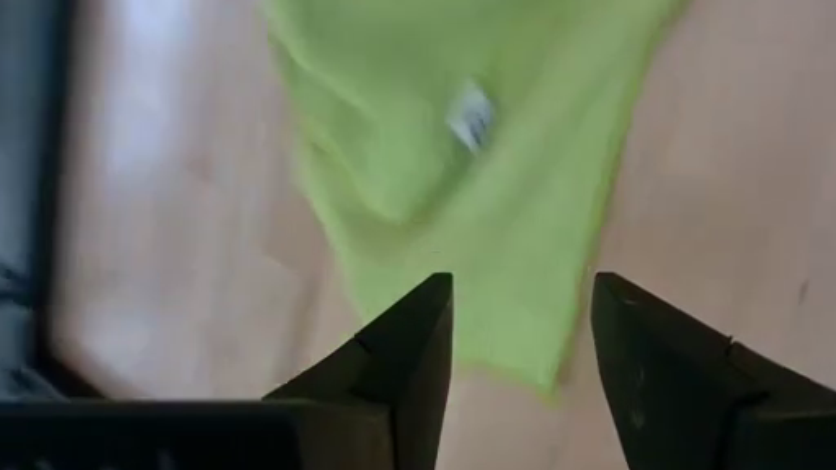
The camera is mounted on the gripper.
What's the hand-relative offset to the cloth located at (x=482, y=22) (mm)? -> left: 8, up: 55, forward: 128
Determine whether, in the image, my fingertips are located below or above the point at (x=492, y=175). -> below
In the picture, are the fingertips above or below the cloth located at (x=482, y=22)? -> below
